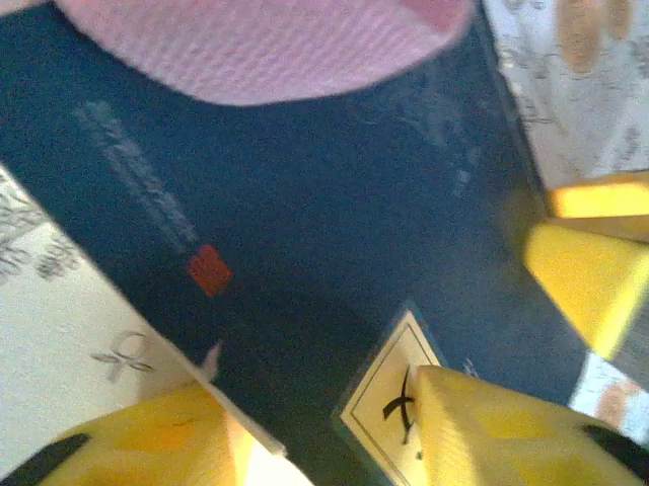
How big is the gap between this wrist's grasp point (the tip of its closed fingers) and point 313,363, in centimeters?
0.8

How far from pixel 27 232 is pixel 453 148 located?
109 mm

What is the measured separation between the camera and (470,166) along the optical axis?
12.7 cm

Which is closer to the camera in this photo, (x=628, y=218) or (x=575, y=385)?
(x=628, y=218)

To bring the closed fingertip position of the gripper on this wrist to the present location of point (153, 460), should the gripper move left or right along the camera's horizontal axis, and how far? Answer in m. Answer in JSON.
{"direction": "left", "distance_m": 0.028}

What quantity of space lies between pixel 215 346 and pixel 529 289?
12.4 centimetres

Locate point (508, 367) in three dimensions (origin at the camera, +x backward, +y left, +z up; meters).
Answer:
(-0.148, -0.068, -0.046)

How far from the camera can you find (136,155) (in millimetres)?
75

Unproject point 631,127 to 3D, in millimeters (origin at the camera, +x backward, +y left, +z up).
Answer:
(-208, -162, 62)

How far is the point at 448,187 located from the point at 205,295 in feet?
0.262

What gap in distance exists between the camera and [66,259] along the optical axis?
71 millimetres

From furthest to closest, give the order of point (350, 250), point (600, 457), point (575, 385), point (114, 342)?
point (575, 385), point (350, 250), point (114, 342), point (600, 457)

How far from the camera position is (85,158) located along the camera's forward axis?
7.0cm

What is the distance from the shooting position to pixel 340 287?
98 mm

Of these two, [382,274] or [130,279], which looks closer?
[130,279]

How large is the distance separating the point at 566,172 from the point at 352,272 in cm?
12.8

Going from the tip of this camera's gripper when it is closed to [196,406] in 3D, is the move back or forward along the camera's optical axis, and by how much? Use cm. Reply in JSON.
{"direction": "back", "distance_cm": 2.0}

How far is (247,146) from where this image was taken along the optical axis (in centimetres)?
8.3

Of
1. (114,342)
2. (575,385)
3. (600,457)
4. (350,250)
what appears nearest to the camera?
(600,457)

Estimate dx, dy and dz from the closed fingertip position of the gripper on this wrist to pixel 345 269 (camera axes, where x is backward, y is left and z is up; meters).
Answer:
(-0.005, -0.003, 0.028)

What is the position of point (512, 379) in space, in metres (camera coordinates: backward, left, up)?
(-0.151, -0.071, -0.052)

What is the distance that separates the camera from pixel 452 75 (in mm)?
119

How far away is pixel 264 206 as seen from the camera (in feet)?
0.281

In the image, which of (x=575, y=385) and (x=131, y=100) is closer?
(x=131, y=100)

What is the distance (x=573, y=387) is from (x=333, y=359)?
0.496ft

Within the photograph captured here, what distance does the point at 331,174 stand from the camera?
95 millimetres

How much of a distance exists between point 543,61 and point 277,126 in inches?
5.04
